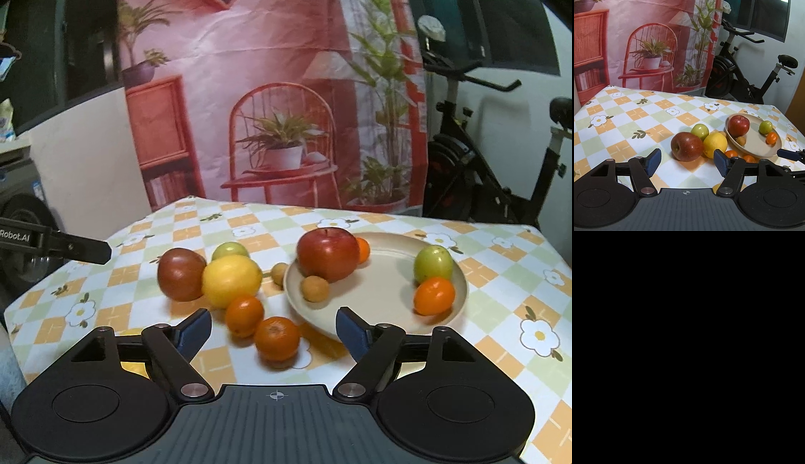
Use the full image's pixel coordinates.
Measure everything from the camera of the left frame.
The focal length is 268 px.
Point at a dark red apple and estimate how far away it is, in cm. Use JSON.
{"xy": [181, 274], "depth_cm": 27.7}
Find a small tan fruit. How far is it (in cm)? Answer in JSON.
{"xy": [314, 288], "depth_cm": 25.9}
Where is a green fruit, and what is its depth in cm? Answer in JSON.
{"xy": [433, 264], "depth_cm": 23.6}
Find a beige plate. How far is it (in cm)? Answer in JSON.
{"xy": [379, 304], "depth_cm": 25.3}
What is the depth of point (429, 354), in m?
0.067
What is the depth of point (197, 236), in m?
0.476
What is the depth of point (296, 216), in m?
0.504
